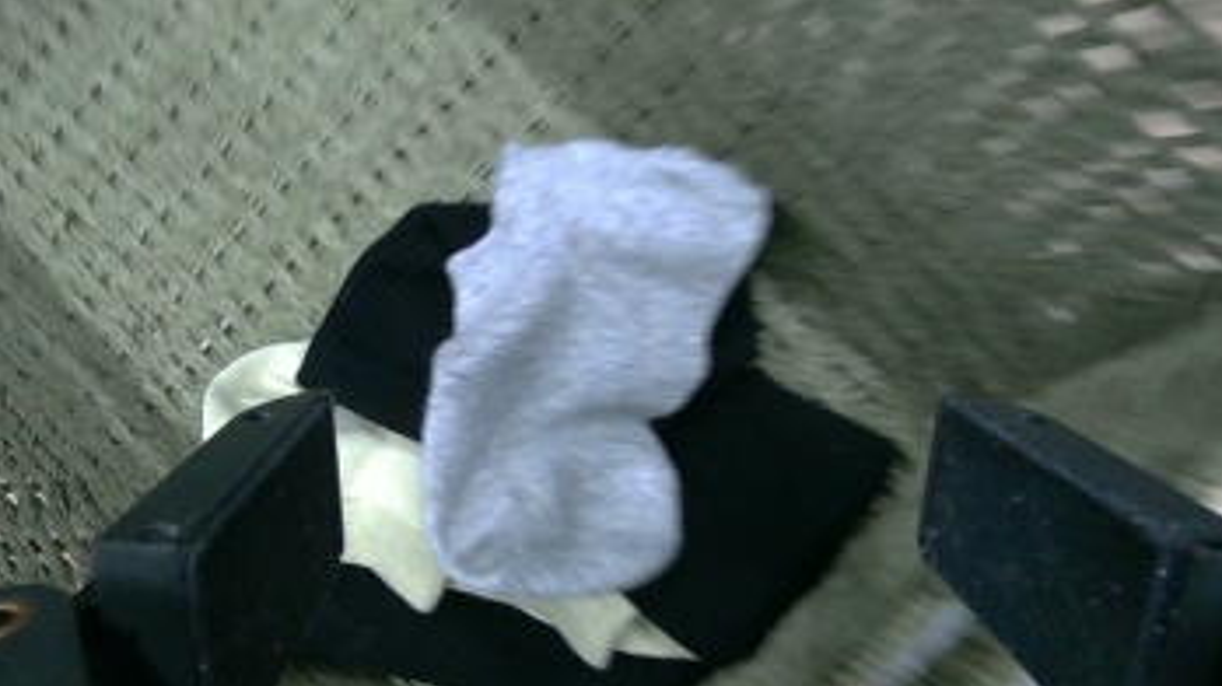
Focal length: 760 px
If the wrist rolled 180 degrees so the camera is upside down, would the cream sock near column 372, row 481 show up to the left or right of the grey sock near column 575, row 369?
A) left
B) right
B
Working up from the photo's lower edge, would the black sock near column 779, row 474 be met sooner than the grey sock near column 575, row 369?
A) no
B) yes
B
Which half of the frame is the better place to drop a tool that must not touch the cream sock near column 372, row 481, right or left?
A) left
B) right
B
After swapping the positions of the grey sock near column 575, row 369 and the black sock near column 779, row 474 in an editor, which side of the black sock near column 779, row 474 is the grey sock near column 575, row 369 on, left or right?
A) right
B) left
A
